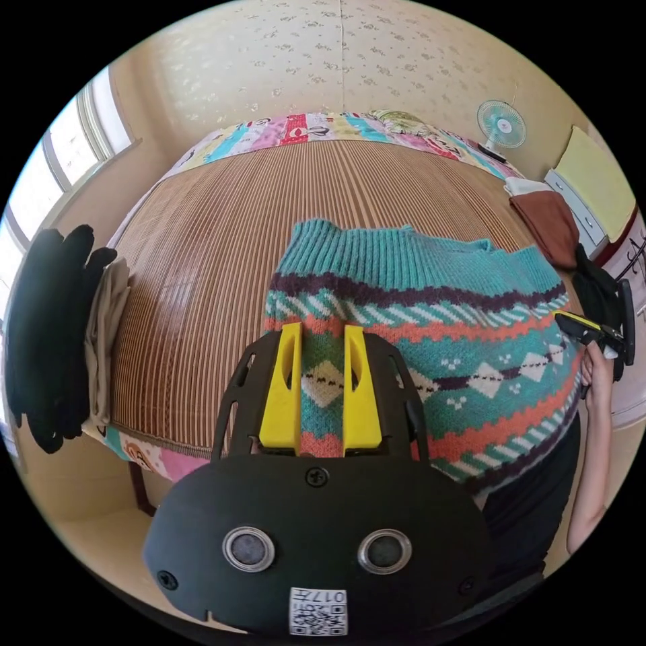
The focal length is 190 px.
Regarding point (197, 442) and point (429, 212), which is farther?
point (429, 212)

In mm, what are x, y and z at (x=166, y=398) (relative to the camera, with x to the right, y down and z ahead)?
(-228, 96, 204)

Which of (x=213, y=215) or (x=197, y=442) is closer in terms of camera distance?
(x=197, y=442)

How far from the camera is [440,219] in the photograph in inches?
12.69

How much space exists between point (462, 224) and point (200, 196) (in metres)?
0.681

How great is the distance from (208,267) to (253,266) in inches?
3.61

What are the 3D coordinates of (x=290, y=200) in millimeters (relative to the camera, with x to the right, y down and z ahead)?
(-77, -278, 348)

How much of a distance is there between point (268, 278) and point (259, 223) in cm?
14.6

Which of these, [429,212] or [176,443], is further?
[429,212]

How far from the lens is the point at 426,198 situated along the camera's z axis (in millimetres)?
353

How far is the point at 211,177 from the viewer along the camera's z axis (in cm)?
44.0

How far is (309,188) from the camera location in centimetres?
36.5

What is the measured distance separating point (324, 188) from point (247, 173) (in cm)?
27.4

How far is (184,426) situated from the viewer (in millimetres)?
192

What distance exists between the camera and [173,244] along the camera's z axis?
31.8cm

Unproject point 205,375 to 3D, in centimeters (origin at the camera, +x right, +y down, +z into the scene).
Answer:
(-15.8, 5.9, 21.7)

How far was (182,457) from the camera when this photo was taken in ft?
0.581

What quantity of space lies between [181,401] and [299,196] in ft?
1.430

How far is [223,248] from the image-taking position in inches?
11.86

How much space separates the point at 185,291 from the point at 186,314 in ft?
0.163

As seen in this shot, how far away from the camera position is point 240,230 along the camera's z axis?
31.7 centimetres
